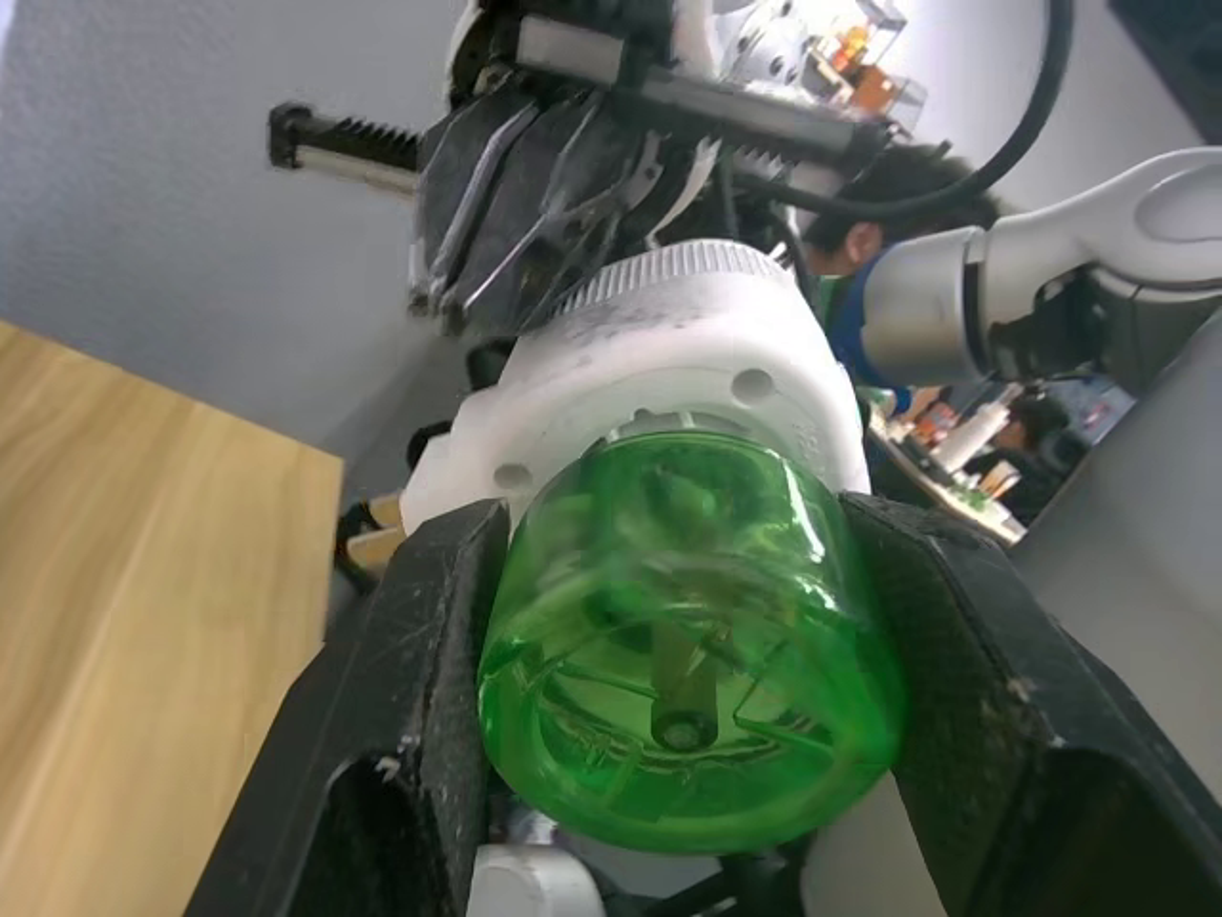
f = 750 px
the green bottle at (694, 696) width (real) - 4.0 cm
